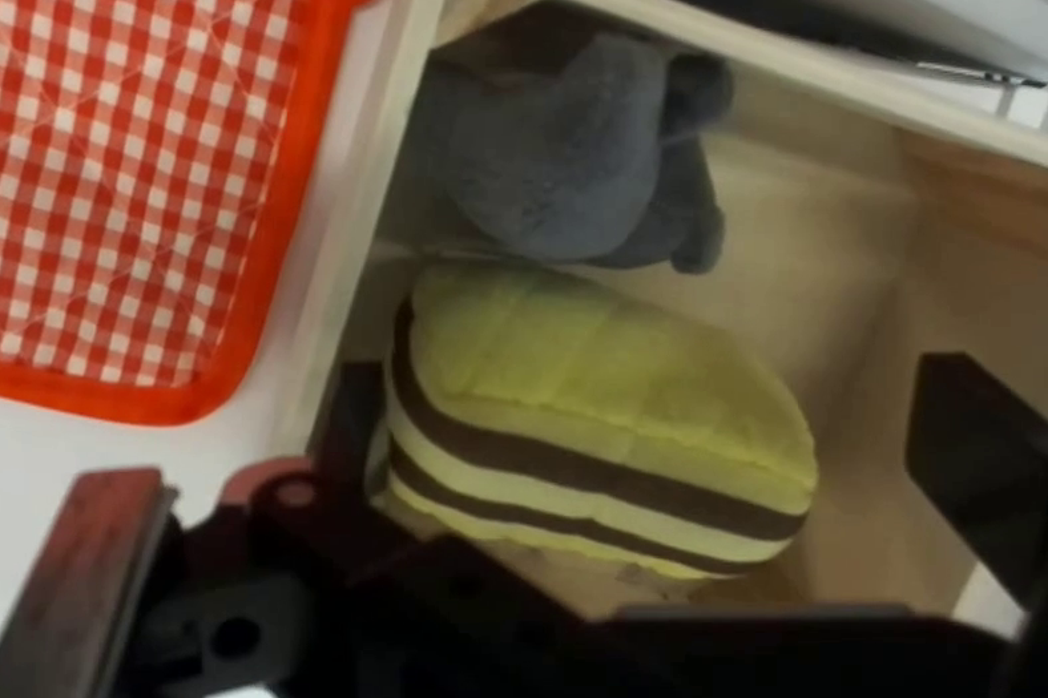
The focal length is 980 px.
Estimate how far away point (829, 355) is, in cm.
22.7
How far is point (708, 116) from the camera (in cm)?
15.8
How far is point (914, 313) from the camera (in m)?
0.212
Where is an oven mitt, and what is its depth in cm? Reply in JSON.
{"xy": [28, 125], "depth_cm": 19.5}
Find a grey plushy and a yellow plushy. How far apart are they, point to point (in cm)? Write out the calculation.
Grey plushy: pixel (557, 145), depth: about 15.4 cm
Yellow plushy: pixel (607, 414), depth: about 17.0 cm
Difference in the image plane: about 4.6 cm
Depth difference = 17.0 - 15.4 = 1.6 cm
Straight-line distance = sqrt(difference in the image plane^2 + depth difference^2) = sqrt(4.6^2 + 1.6^2) = 4.9 cm
